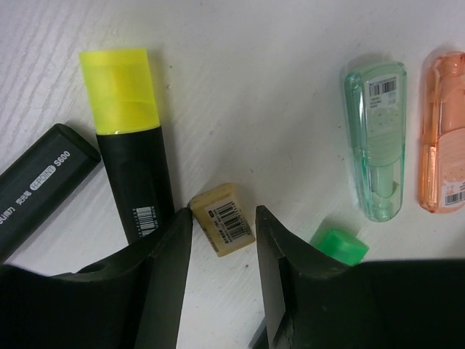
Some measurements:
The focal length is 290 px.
How long is the beige eraser?
=> 34 mm.
I need the width of the beige eraser.
=> 22 mm.
Which object, the beige eraser or the yellow highlighter, has more distance to the camera?
=> The beige eraser.
